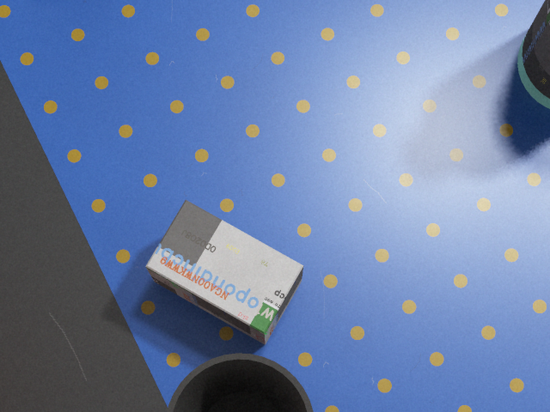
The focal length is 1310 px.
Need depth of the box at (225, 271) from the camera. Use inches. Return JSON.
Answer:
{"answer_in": 26.4}
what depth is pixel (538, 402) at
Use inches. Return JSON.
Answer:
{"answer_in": 28.0}
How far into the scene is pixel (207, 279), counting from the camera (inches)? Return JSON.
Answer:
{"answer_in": 26.4}
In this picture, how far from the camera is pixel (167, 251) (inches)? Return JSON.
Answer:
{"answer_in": 26.5}
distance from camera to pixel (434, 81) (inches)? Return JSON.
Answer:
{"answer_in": 29.5}
